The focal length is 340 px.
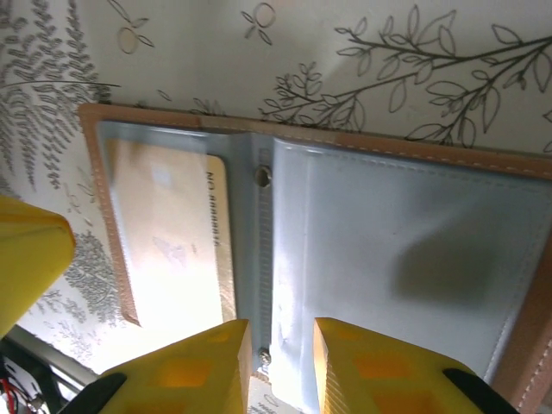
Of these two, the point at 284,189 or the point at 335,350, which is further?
the point at 284,189

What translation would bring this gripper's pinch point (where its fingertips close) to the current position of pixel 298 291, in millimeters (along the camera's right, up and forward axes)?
(6, 8, 18)

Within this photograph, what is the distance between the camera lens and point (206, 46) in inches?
3.78

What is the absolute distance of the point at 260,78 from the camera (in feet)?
0.300

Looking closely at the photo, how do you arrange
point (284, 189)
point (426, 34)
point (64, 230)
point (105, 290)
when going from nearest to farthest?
point (426, 34) → point (284, 189) → point (64, 230) → point (105, 290)

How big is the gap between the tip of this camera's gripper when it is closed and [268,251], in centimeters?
2.8

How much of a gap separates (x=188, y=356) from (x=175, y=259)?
2.34 inches

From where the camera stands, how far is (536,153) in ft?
0.224

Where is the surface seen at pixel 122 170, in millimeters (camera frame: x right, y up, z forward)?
(-57, 13, 122)

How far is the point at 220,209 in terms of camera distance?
0.341ft

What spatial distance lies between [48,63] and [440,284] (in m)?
0.161

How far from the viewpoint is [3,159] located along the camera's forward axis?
7.13 inches

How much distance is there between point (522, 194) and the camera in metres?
0.072

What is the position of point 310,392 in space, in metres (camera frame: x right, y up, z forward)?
(0.012, -0.071, 0.128)

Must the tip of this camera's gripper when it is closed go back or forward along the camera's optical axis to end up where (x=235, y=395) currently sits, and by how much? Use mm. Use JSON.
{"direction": "back", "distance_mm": 25}

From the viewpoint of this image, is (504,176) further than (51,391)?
No

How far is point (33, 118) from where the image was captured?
0.499 ft

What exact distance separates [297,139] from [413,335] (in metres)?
0.066

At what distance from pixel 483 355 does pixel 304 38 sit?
3.75 inches

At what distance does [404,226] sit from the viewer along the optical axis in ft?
0.285

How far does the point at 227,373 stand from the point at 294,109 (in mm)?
65

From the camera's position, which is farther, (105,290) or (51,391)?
(51,391)

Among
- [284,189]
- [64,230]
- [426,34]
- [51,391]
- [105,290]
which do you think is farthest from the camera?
[51,391]

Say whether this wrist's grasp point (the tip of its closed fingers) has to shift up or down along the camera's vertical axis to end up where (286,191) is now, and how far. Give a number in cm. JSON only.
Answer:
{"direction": "up", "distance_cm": 4.0}

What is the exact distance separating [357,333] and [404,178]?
39mm

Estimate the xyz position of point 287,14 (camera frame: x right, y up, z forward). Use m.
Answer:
(0.002, 0.047, 0.082)

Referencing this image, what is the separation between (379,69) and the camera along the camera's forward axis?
77mm
